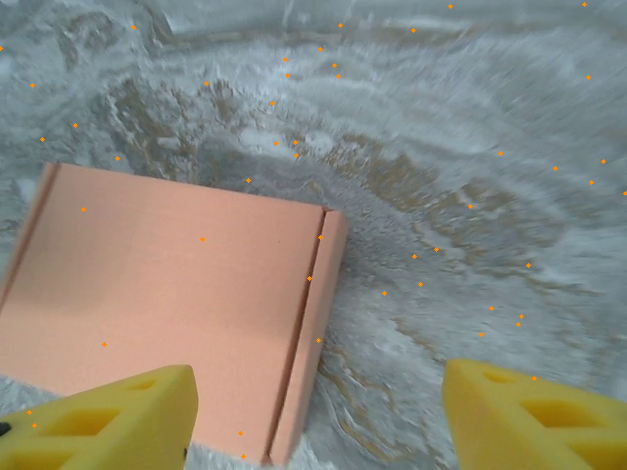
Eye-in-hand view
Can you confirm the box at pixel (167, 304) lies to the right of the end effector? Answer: no
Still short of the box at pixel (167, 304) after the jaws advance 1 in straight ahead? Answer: yes
